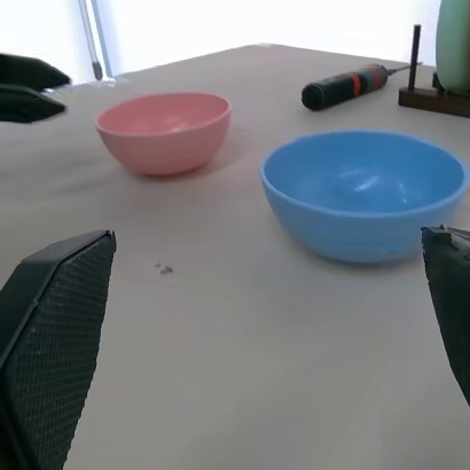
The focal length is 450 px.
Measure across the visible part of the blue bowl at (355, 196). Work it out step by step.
True size ≈ 10.8 cm
Edge pixels: (266, 196), (462, 196)
Size in the image = 462 − 266 = 196 px
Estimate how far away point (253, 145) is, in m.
0.475
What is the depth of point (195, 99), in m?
0.482
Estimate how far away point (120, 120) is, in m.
0.450
